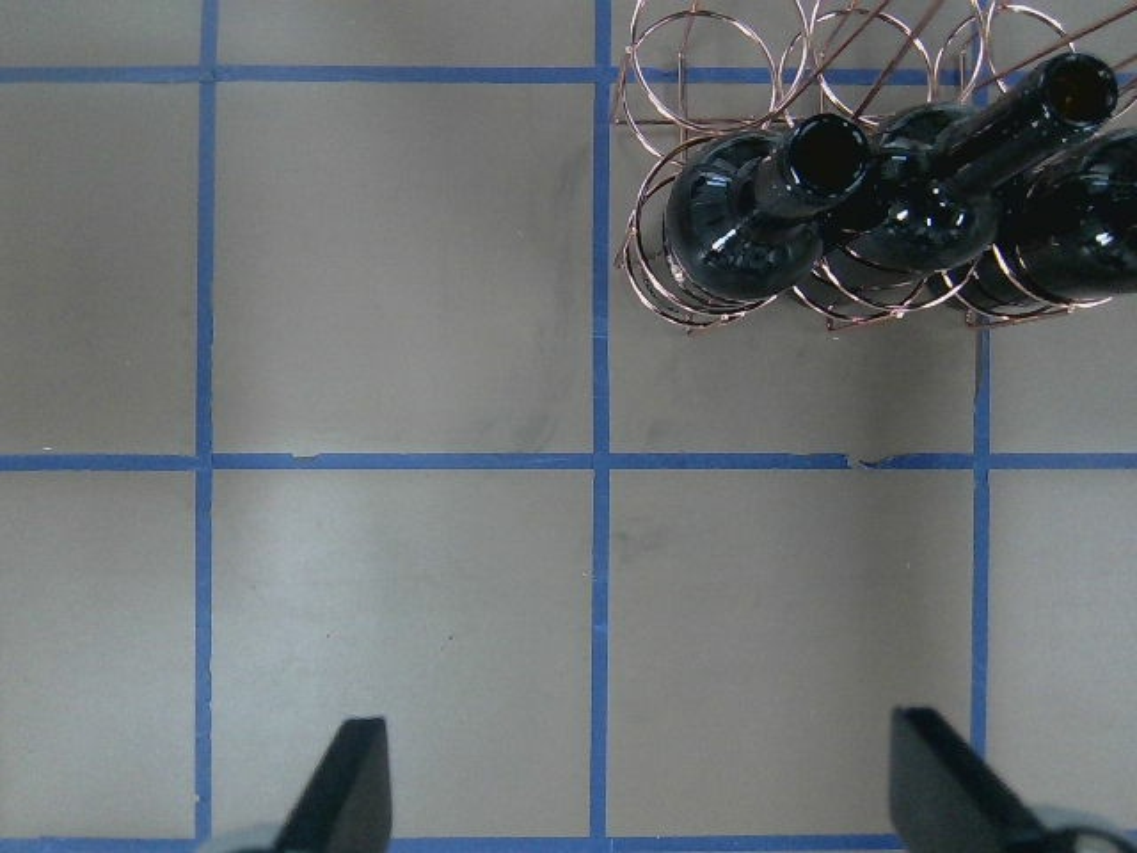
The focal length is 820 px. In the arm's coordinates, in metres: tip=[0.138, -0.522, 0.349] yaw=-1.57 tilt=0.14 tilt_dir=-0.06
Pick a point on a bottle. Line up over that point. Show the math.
Bottle: at (748, 199)
Going straight down, the gripper lands at: (589, 546)
Offset right in the image ≈ 0.060 m
Offset up in the image ≈ 0.153 m
Image right, in the arm's axes = (cos(yaw), sin(yaw)) = (cos(-1.57), sin(-1.57)) = (0.001, -1.000)
Image up, in the arm's axes = (-sin(yaw), cos(yaw)) = (1.000, 0.001)
Move = offset right · image right + offset up · image up = 0.060 · (0.001, -1.000) + 0.153 · (1.000, 0.001) = (0.153, -0.060) m
New position = tip + move = (0.138, -0.522) + (0.153, -0.060) = (0.291, -0.582) m
Length of the move = √(0.153² + (-0.060)²) = 0.164 m
Lined up before the move (within 0.02 m)? 0.164 ≥ 0.02, so no
